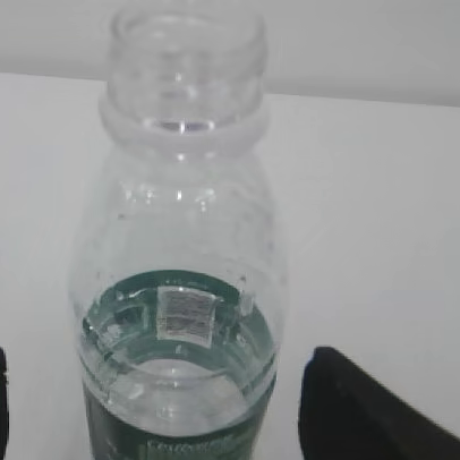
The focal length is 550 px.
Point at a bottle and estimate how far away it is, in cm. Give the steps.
Position in the image: (165, 257)
Opposite edges: (70, 264), (283, 264)
Size in pixels = 283 - 70 = 213 px
Real size ≈ 11.3 cm
Distance = focal length · real size / size in pixels = 550 · 11.3 / 213 = 29.2 cm
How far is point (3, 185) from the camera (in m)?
0.341
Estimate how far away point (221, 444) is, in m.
0.154
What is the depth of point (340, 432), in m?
0.097
